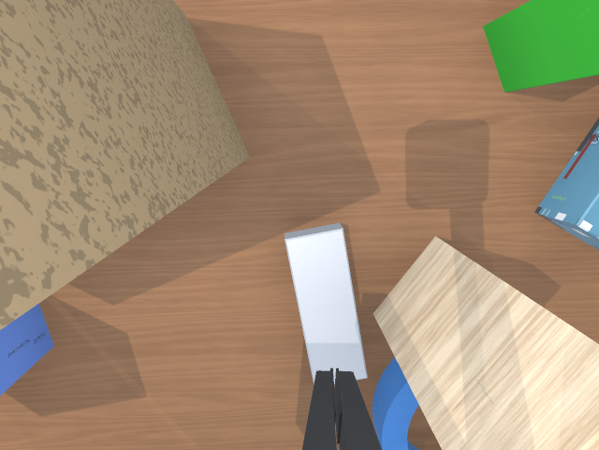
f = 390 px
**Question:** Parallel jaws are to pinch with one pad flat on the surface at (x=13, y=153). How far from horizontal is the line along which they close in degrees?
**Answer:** 0 deg

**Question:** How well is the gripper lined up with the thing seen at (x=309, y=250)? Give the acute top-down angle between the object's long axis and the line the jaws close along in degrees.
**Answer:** 79 deg

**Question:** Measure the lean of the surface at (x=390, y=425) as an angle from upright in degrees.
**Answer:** 90 deg

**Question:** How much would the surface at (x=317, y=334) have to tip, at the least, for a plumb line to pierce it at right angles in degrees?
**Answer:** 0 deg

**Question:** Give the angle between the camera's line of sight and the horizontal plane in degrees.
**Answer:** 77 deg

